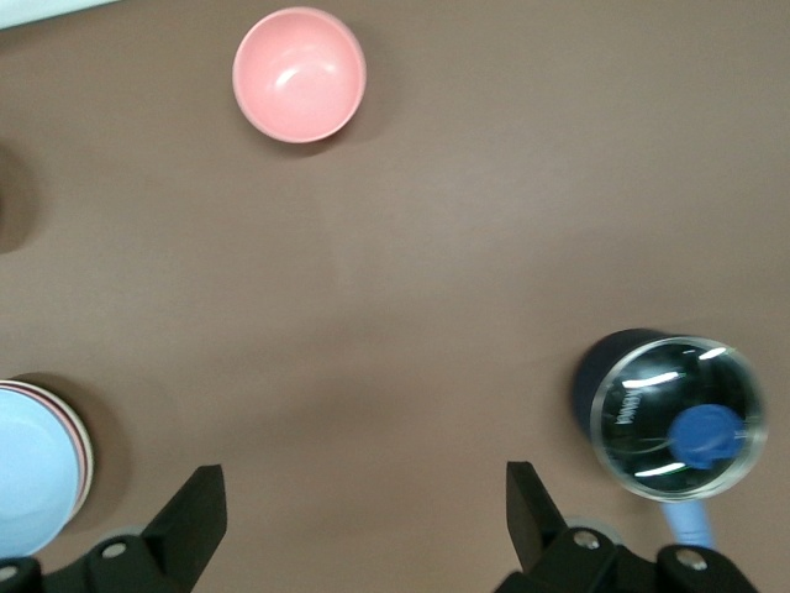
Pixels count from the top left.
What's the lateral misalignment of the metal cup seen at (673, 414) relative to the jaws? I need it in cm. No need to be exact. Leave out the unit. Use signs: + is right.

29

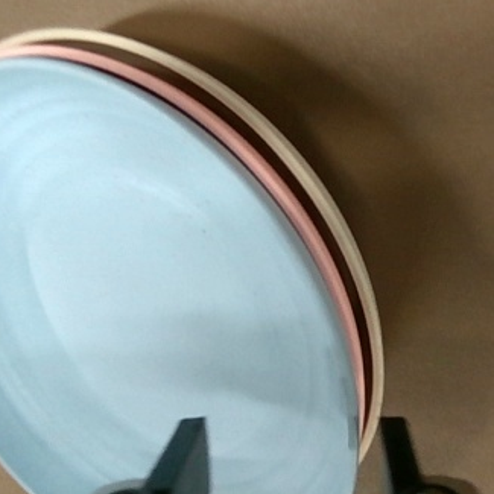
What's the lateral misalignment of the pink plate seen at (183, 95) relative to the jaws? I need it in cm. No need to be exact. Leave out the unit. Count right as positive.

-3

